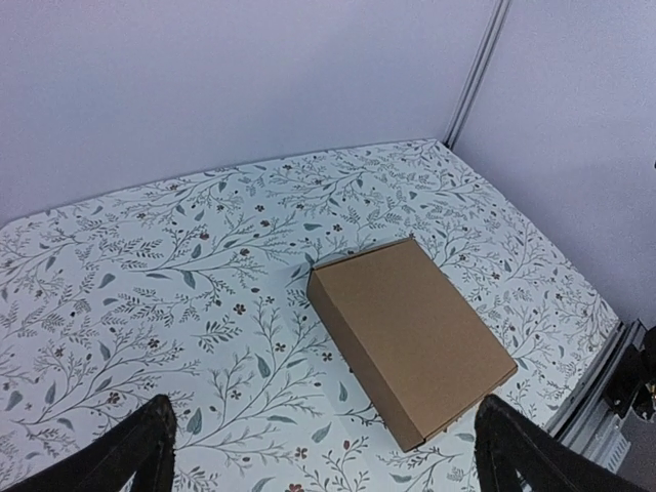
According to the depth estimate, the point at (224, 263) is 0.518 meters from the camera.
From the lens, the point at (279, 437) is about 0.356 meters away.
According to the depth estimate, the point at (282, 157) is 0.746 meters from the camera.
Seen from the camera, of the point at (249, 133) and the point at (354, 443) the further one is the point at (249, 133).
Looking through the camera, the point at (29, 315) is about 0.375 meters away.
